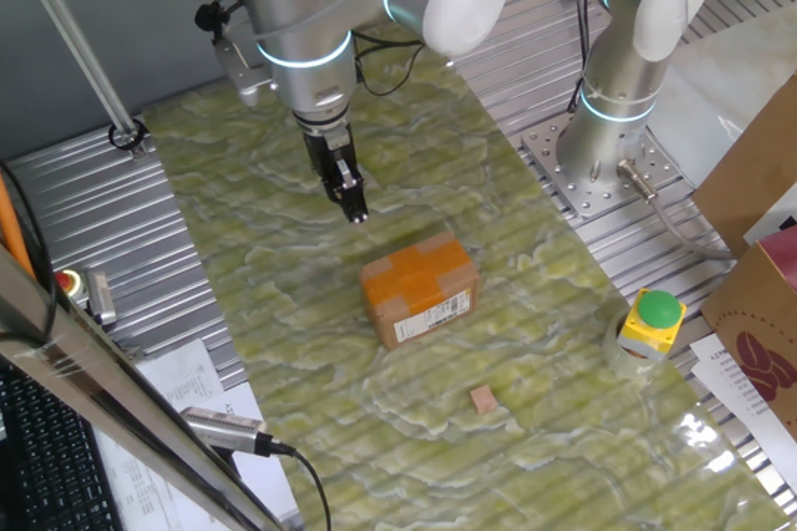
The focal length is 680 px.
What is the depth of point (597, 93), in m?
1.092
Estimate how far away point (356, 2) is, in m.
0.685
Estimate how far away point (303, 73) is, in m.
0.725
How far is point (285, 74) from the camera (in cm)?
73.6
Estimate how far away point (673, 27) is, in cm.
95.6
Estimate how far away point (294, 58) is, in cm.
70.6
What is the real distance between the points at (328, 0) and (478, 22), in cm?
14.9
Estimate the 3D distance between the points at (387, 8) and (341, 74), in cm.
9.7
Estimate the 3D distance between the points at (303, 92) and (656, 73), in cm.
56.2
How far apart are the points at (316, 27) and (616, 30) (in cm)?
49.5
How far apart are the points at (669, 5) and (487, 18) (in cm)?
35.3
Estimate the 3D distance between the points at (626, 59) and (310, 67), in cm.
50.7
